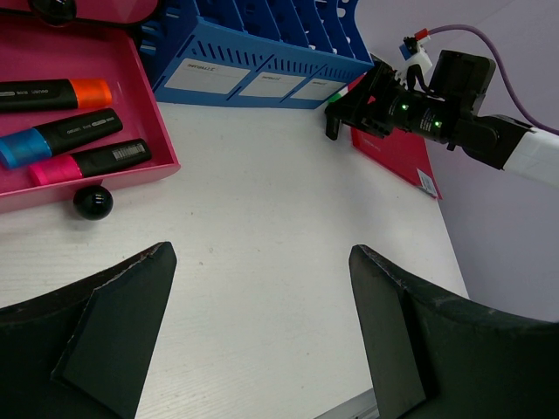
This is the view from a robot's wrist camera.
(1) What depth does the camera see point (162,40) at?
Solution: Roughly 339 millimetres.
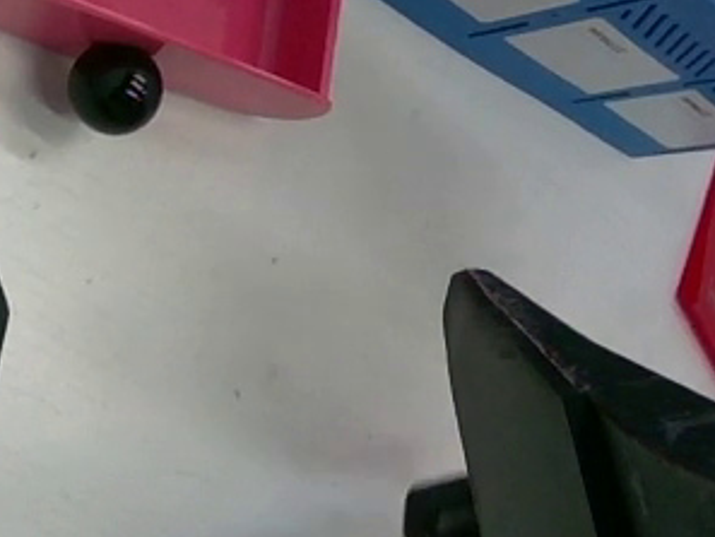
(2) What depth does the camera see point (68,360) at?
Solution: Roughly 309 millimetres.
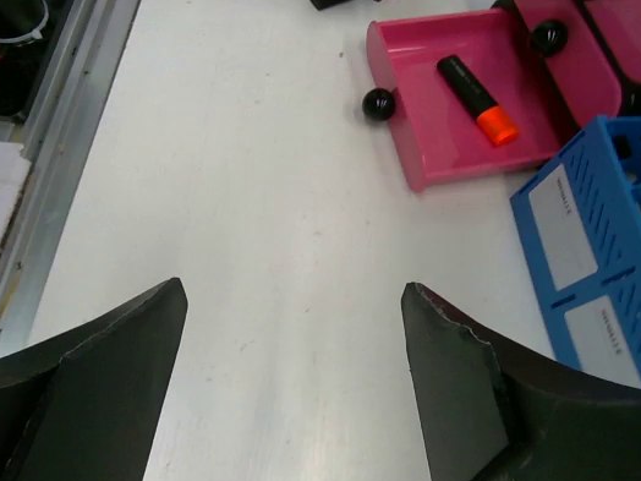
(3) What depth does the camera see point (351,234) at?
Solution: Roughly 409 millimetres.
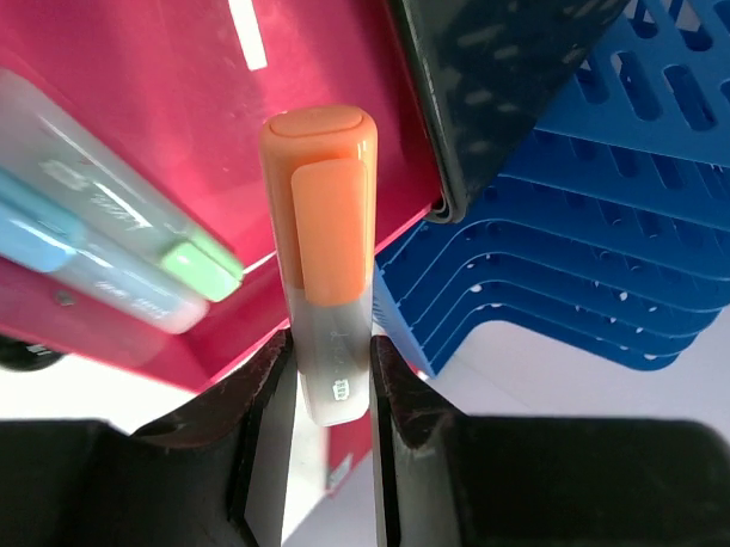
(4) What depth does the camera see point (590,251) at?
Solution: Roughly 360 millimetres.
